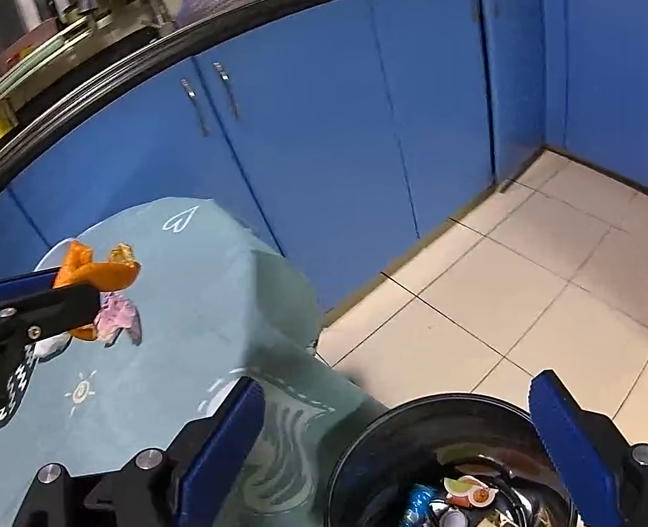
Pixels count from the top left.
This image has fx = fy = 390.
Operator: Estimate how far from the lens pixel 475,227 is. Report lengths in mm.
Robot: about 1133 mm
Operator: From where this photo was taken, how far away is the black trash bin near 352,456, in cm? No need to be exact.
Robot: about 33 cm
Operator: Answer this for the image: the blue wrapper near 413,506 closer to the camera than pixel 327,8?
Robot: yes
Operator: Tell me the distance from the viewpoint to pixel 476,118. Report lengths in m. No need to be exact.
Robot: about 1.01 m
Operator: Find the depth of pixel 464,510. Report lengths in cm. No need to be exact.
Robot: about 43 cm
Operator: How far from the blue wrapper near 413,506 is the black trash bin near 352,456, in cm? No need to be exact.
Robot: about 20 cm
